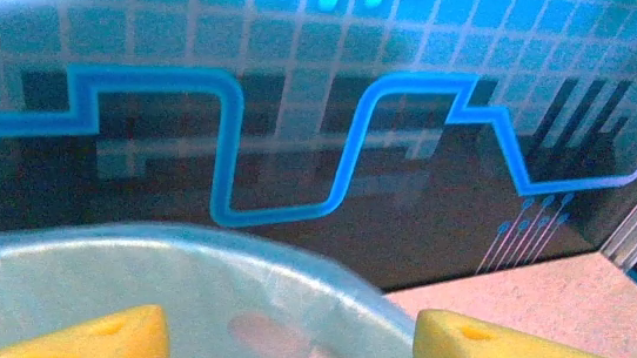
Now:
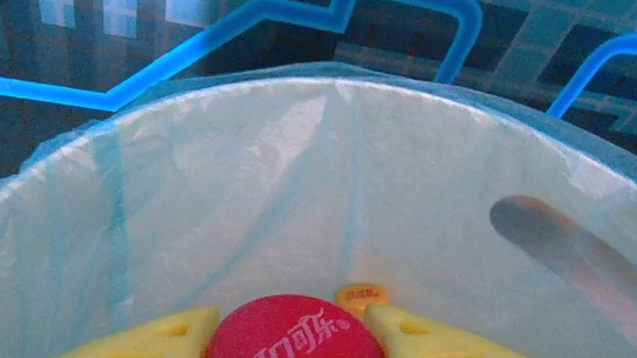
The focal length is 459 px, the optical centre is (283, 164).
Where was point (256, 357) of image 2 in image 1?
moved
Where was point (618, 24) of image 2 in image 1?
[374, 68]
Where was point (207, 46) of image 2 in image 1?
out of view
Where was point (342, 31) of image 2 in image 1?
[96, 131]
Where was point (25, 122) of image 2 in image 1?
out of view
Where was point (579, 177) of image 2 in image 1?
[283, 293]
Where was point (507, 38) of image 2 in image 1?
[274, 101]
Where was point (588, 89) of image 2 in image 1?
[372, 129]
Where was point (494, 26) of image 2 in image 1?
[256, 93]
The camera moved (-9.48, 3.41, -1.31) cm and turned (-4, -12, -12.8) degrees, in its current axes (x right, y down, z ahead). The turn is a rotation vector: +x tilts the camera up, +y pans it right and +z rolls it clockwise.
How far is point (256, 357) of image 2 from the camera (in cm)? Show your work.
Same point in image 1: it moved, so can't triangulate
Depth by eye ≈ 7.2 cm
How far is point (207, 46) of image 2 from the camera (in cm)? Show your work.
Same point in image 1: out of view, so can't triangulate
Depth by eye ≈ 34.5 cm
